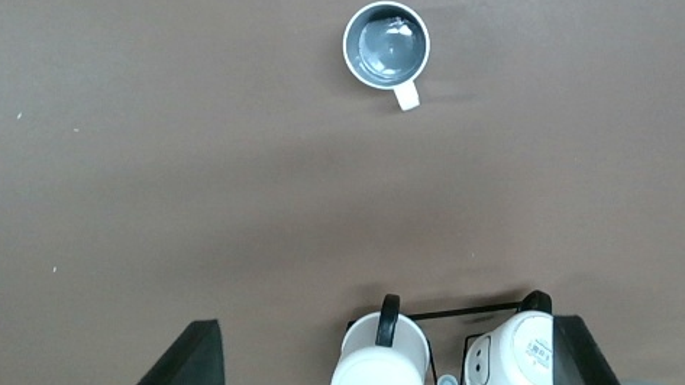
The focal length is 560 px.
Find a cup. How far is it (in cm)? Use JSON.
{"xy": [378, 381], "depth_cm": 52.3}
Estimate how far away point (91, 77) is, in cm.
63.1
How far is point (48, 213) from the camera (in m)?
0.654
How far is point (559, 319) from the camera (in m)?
0.145
